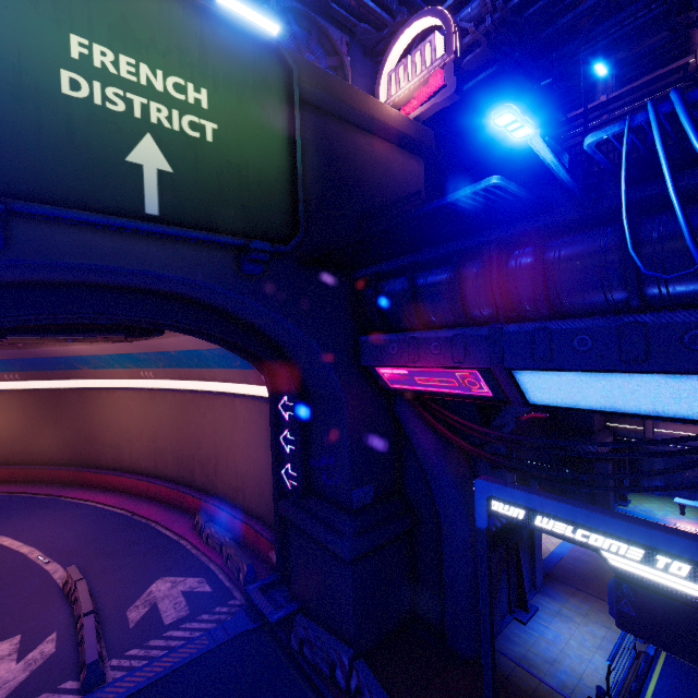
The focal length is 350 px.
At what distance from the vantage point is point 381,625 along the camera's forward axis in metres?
11.8

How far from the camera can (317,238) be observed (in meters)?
11.0

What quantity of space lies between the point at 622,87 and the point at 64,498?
4987cm

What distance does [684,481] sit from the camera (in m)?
21.1

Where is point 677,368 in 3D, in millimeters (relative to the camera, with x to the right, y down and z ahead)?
(5344, 310, 5672)

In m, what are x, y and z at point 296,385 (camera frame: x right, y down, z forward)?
(-2.02, 1.40, 13.33)

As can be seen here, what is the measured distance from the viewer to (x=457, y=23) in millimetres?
12508

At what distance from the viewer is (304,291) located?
1066 cm

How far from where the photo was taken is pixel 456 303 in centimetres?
884

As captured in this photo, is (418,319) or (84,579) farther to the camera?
(84,579)

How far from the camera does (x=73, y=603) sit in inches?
558

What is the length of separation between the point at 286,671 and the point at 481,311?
1259 centimetres

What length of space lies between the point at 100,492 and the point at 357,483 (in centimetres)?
2437

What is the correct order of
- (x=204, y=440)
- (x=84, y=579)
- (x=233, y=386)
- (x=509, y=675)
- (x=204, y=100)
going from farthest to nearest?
(x=204, y=440) → (x=233, y=386) → (x=84, y=579) → (x=509, y=675) → (x=204, y=100)

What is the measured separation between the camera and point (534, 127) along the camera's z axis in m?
4.85

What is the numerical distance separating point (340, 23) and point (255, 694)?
991 inches

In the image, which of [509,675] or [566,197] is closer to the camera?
[566,197]

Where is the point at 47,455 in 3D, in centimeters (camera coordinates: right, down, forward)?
(-2506, 884, 2900)

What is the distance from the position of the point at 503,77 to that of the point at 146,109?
17.6 m

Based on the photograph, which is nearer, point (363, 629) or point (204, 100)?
point (204, 100)

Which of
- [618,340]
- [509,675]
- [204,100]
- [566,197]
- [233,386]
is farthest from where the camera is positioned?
[233,386]

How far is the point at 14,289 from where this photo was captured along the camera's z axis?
27.8 ft

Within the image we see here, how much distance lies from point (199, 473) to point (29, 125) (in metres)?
20.3
